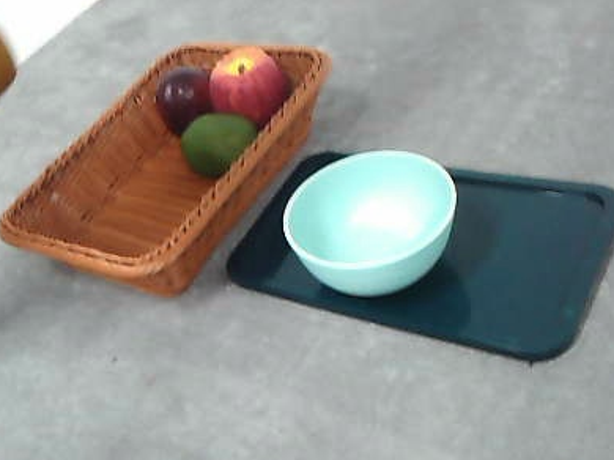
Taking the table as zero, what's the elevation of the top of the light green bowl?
Its top is 5.8 cm up.
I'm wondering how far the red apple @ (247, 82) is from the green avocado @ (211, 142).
It's about 6.4 cm.
